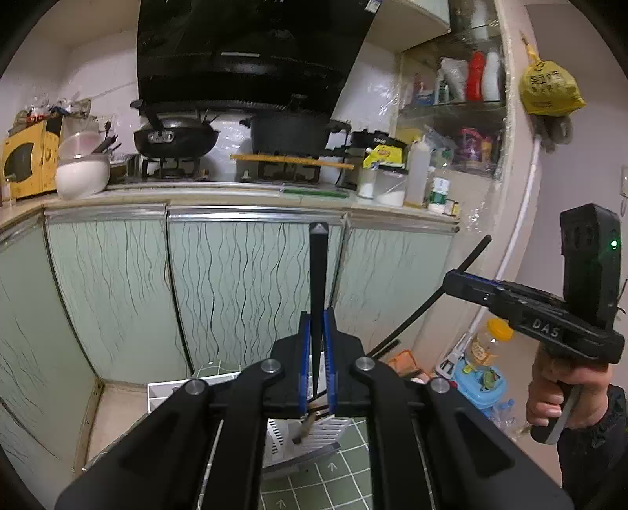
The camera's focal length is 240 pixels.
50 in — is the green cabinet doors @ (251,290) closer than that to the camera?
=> yes
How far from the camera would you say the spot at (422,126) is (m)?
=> Around 0.924 m.
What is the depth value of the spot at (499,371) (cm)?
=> Somewhere near 69.9 cm.
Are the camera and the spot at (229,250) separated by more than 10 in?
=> yes
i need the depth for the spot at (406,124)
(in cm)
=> Somewhere near 101.4 cm.
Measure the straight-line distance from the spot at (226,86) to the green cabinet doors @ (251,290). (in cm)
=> About 83.4 cm, straight-line.
